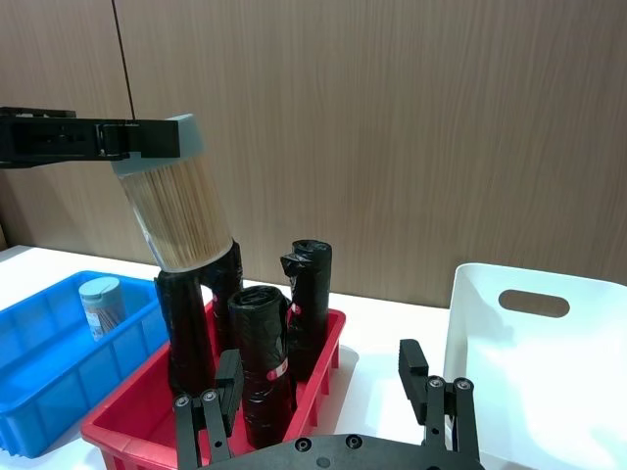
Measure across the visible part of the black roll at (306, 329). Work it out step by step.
Actual span: about 16.4 cm
Endpoints: (306, 240), (306, 379)
Apparent span = 379 - 240 = 139 px
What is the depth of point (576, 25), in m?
0.441
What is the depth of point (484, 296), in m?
0.502
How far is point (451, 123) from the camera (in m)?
0.518
